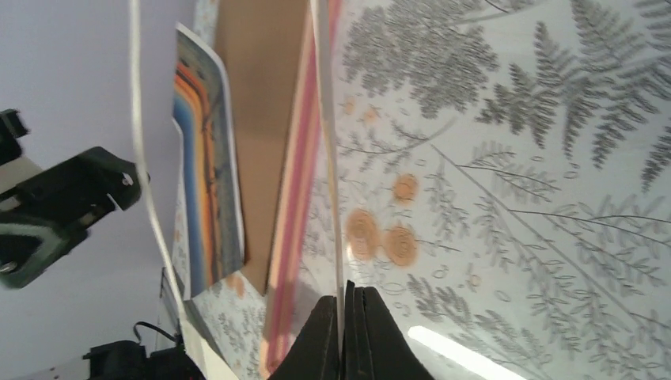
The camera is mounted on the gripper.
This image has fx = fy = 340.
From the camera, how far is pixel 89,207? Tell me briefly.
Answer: Depth: 333 millimetres.
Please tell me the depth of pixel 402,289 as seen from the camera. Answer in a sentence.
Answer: I'd estimate 229 millimetres.
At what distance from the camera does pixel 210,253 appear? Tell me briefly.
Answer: Depth: 534 millimetres.
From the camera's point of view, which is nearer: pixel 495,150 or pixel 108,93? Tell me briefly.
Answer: pixel 495,150
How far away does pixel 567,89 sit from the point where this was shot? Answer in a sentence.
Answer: It's 155 millimetres away.
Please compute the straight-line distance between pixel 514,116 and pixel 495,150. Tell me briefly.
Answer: About 19 millimetres, straight-line.
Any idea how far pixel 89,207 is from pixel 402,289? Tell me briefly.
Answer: ~311 millimetres
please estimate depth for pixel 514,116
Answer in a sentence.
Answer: The camera is 174 millimetres from pixel 514,116.
